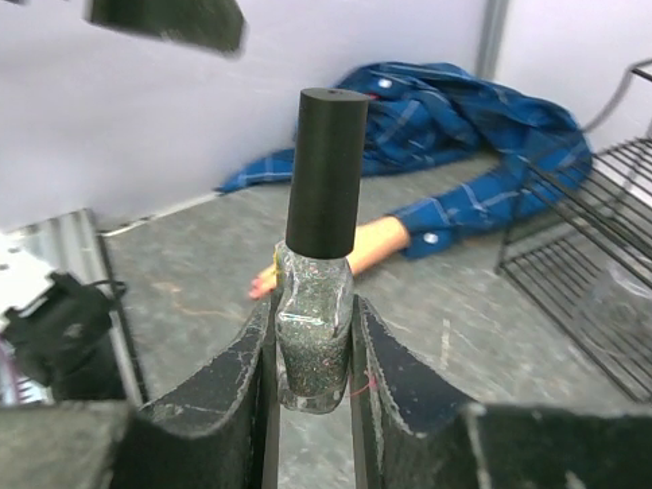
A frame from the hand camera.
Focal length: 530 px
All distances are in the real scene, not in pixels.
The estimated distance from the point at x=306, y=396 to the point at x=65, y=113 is 68.7 cm.
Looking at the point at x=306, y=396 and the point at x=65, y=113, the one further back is the point at x=65, y=113.
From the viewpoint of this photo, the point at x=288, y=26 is 75.0 cm away.
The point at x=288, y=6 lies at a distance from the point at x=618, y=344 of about 59.6 cm.
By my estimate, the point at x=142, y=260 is 70.0 cm from the camera.
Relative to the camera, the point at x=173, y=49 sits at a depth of 69.7 cm.
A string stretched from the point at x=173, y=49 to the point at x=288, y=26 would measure 16.9 cm.
